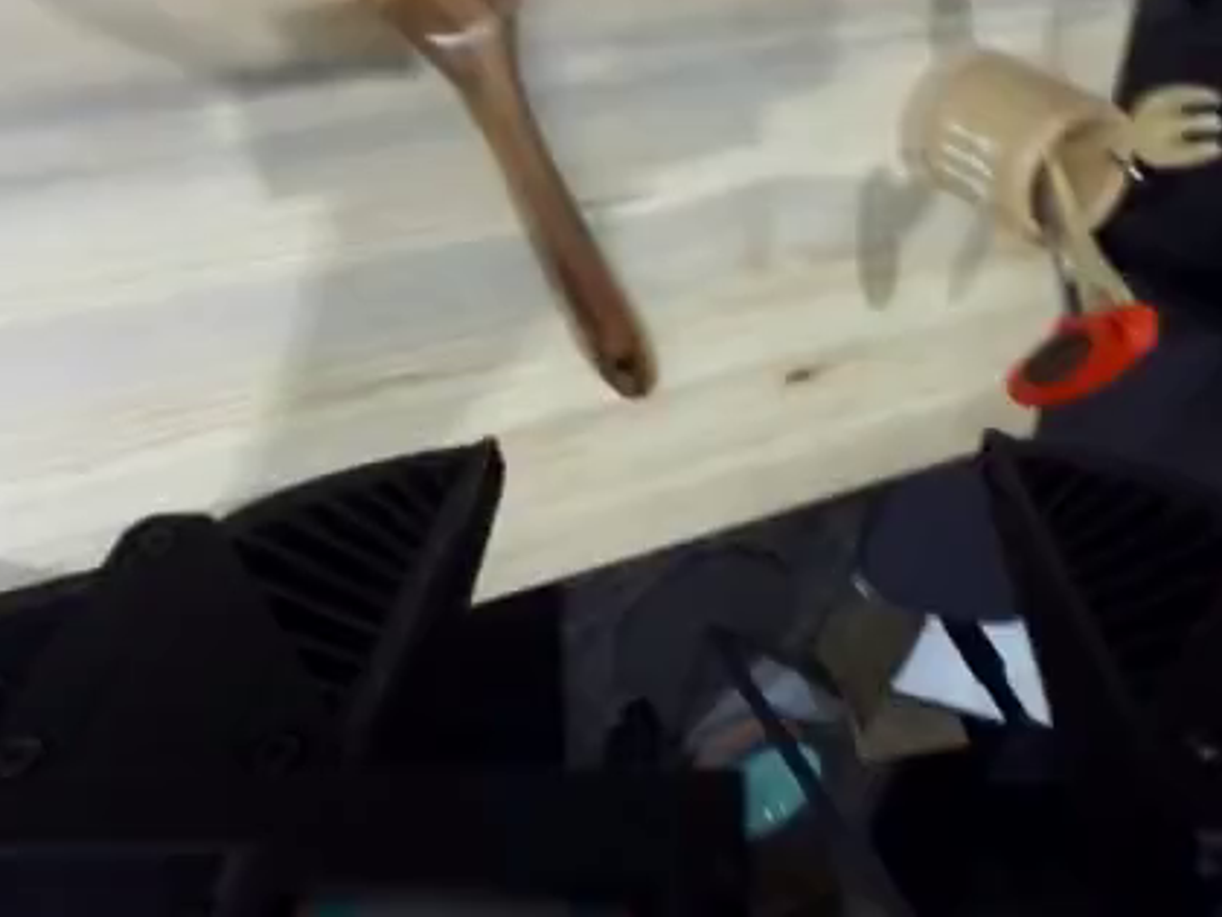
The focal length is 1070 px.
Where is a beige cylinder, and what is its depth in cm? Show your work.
Position in the image: (996, 117)
Endpoints: (915, 91), (1120, 194)
Span in the image = sqrt((1120 - 915)^2 + (194 - 91)^2) = 229 px
Real span ≈ 9.0 cm
Distance from the camera = focal length * real span / span in the image = 1070 * 9.0 / 229 = 42.1 cm
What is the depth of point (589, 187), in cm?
37.8
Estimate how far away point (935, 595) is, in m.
1.718
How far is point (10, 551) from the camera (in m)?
0.346
